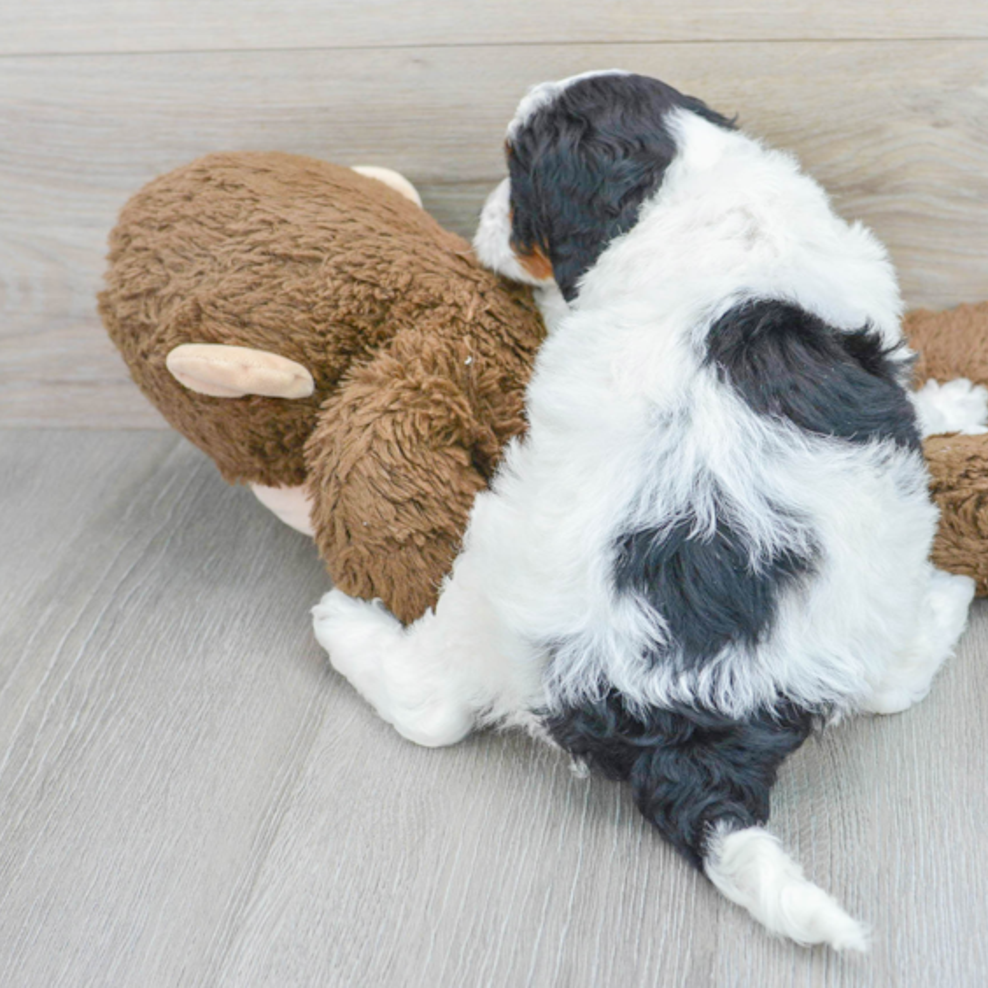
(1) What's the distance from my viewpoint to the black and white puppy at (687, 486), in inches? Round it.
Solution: 21 inches from the camera.
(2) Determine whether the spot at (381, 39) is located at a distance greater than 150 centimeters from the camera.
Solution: No.
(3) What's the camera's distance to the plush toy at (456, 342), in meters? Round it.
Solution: Looks like 0.63 meters.
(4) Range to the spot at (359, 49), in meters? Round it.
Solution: Approximately 0.72 meters.
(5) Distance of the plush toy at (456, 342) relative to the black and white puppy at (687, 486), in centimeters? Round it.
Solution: Close to 14 centimeters.
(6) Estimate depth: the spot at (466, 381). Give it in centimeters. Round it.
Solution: Looks like 63 centimeters.
